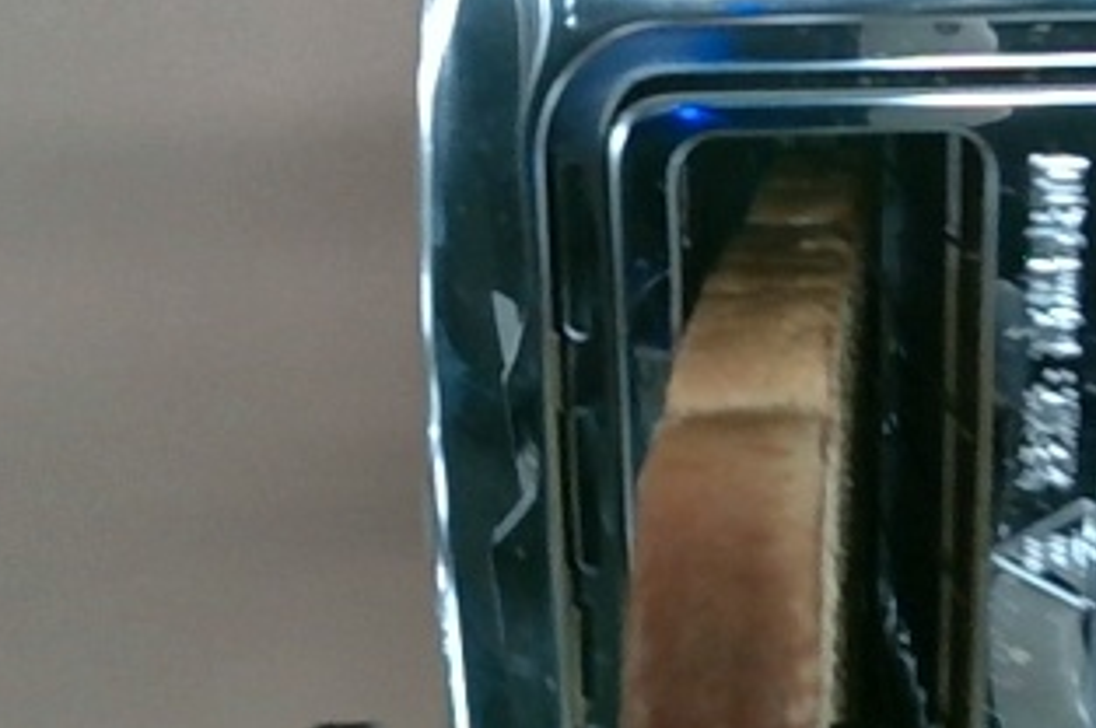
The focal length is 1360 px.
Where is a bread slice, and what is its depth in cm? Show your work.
Position in the image: (737, 498)
Endpoints: (625, 628), (838, 638)
Size in pixels = sqrt((838 - 625)^2 + (638 - 628)^2) = 213 px
True size: about 2.0 cm
Distance from the camera = focal length * true size / size in pixels = 1360 * 2.0 / 213 = 12.8 cm
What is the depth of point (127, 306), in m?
0.352
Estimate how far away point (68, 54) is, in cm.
33.6
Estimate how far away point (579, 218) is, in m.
0.157
